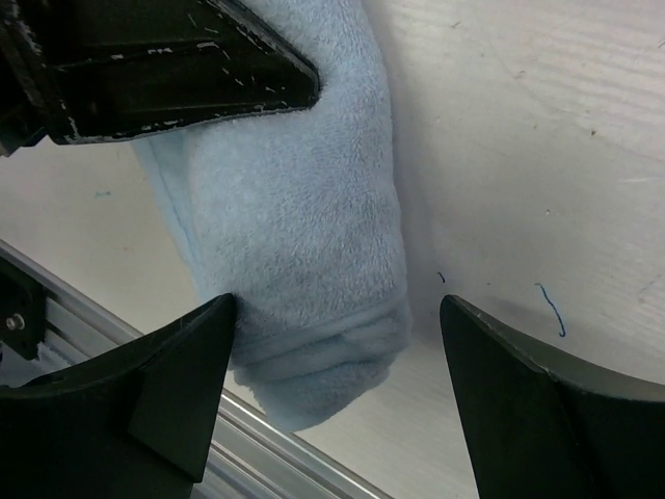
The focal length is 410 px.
### Along the approach axis only, how far from the fingertips to the light blue towel located at (x=281, y=207)? A rough figure will do.
19 millimetres

### Which way should I jog the tool to line it up with the light blue towel located at (x=281, y=207), left or right?
Left

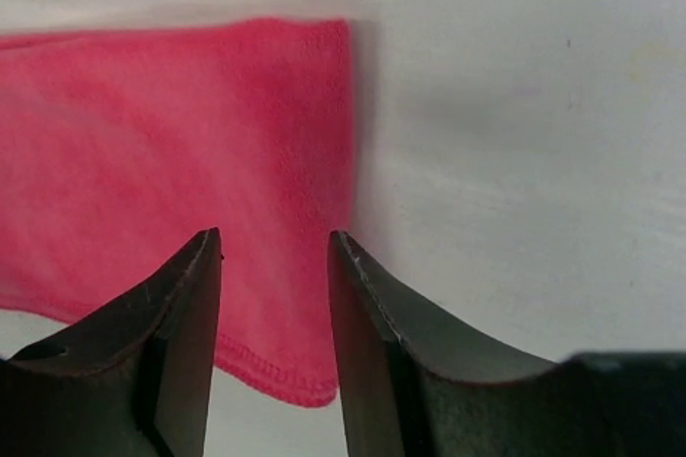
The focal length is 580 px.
### Along the approach axis only, how far from the fingertips to the red towel located at (x=40, y=166)? A rough figure will do.
92 millimetres

### Which way should I jog the tool to line it up with the red towel located at (x=40, y=166), left or right?
Left

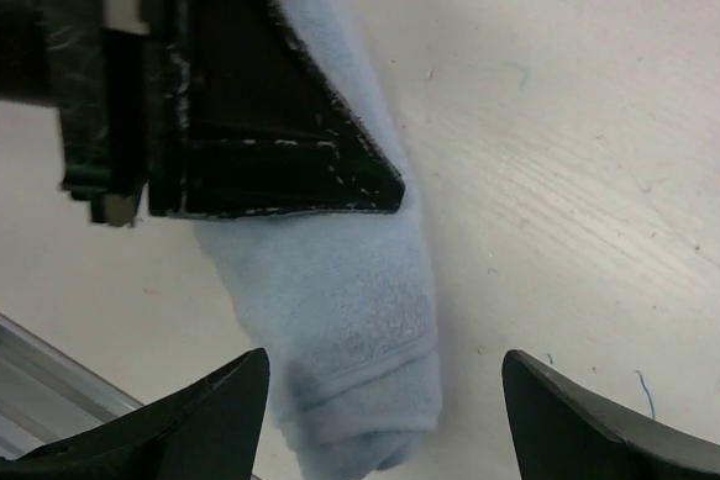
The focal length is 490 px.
### Along the approach axis only, how far from the fingertips to the blue towel located at (x=331, y=290)? A rough figure will do.
30 millimetres

### Which way should I jog the tool to line it up with the blue towel located at (x=331, y=290), left or right?
Left

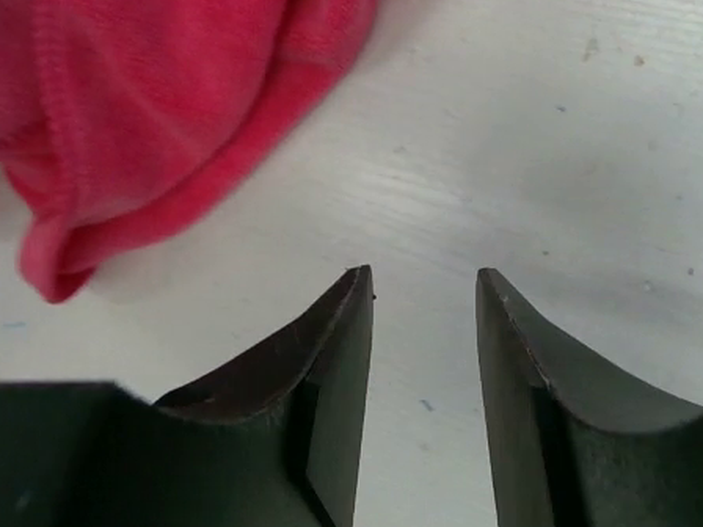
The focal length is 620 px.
### Along the approach axis only, how far from the fingertips to the towel located at (x=121, y=43)? A rough figure will do.
76 millimetres

### Which way should I jog the tool to line it up with the towel located at (x=121, y=43), left or right?
Left

